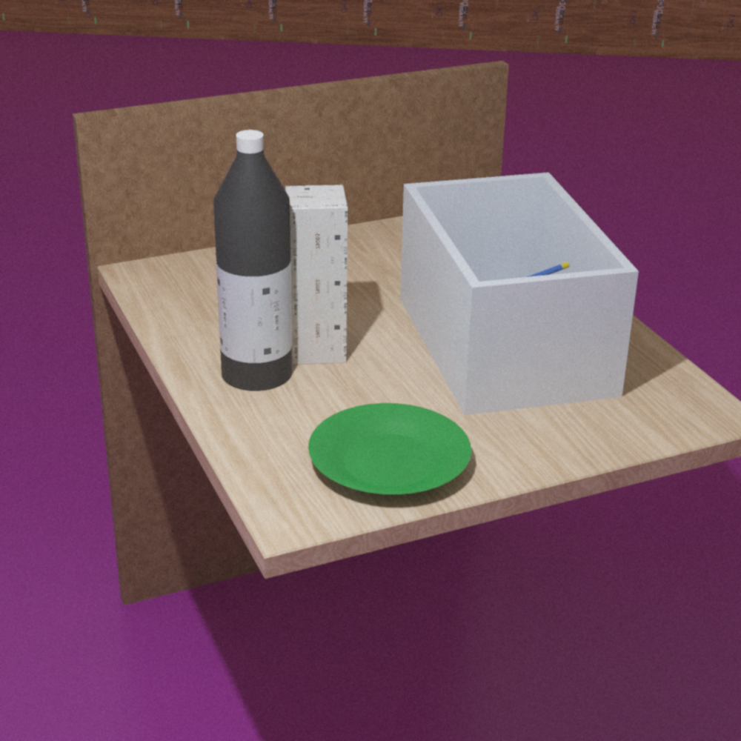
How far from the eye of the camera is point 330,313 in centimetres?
166.9

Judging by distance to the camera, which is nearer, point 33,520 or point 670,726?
point 670,726

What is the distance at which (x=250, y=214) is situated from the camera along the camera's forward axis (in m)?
1.526

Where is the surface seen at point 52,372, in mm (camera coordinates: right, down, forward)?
(-676, 4, 2880)

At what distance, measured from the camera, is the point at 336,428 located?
5.083 feet

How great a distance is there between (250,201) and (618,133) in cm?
282.8

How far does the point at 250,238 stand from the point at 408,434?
287 millimetres

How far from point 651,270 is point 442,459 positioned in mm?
1964

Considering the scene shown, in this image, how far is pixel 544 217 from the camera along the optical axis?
181.2cm

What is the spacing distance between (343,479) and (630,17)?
367.6 cm

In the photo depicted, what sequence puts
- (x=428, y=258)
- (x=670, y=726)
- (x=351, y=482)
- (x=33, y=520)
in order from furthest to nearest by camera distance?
(x=33, y=520)
(x=670, y=726)
(x=428, y=258)
(x=351, y=482)

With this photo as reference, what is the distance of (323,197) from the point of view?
1.622 meters

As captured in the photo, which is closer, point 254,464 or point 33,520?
point 254,464

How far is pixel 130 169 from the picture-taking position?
1.878 m

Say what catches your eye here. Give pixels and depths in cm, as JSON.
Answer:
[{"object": "plate", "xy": [390, 448], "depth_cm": 153.6}, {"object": "box", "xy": [319, 273], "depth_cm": 163.9}]

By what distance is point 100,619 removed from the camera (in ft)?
7.260

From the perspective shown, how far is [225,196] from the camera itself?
153.6 centimetres

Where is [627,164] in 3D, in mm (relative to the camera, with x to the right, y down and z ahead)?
(746, -600, 3944)
